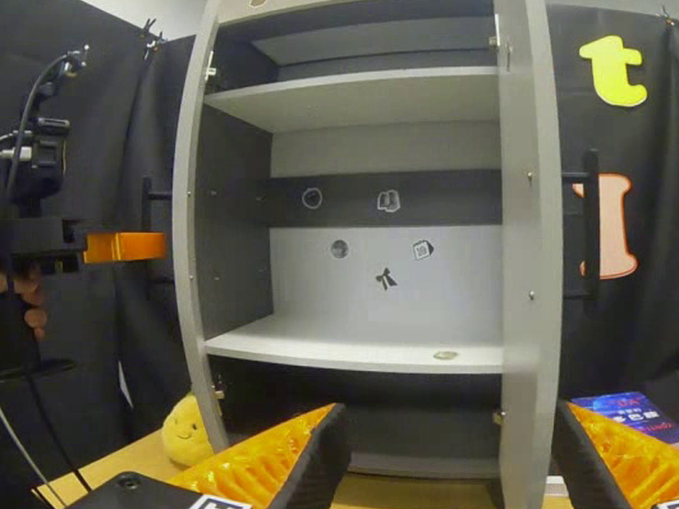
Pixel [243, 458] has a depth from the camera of 11.1 cm.
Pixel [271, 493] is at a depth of 9.4 cm.
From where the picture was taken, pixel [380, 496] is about 56.4 cm away.
